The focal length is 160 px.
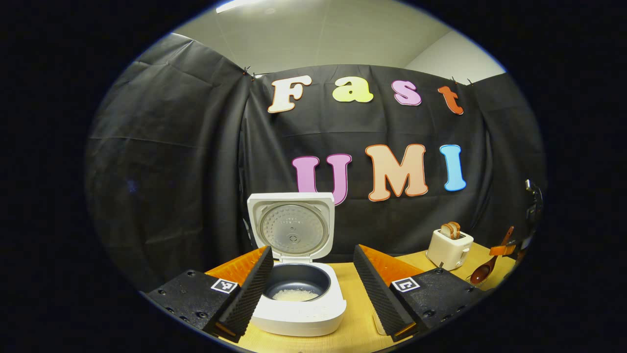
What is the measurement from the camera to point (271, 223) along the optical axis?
0.41 metres

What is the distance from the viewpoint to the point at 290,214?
0.40 metres

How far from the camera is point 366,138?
28.33 inches

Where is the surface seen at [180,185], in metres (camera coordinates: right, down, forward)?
(-0.488, 0.030, 0.430)

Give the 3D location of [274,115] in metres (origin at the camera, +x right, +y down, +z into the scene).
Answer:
(-0.230, -0.435, 0.864)

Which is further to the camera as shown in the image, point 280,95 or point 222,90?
point 280,95

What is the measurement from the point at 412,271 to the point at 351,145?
2.354ft

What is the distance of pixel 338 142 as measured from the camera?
0.75 meters

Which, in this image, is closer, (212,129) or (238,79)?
(212,129)

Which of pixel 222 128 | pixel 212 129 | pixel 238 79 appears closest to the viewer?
pixel 212 129

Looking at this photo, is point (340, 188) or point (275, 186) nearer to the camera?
point (340, 188)

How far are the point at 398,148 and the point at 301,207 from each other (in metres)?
0.60

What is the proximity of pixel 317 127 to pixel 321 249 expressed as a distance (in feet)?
2.16

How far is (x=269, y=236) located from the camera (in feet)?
1.37

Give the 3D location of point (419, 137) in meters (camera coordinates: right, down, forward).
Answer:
(0.568, -0.248, 0.657)

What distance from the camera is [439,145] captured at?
62.5cm

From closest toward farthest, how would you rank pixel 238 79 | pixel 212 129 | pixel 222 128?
pixel 212 129 < pixel 222 128 < pixel 238 79

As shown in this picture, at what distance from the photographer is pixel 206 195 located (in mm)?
571

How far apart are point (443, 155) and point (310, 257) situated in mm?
851

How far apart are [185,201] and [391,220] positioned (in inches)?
35.80

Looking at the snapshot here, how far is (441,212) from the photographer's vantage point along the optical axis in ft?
1.98

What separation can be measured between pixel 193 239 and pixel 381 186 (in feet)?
2.82

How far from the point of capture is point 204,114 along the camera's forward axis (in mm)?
538
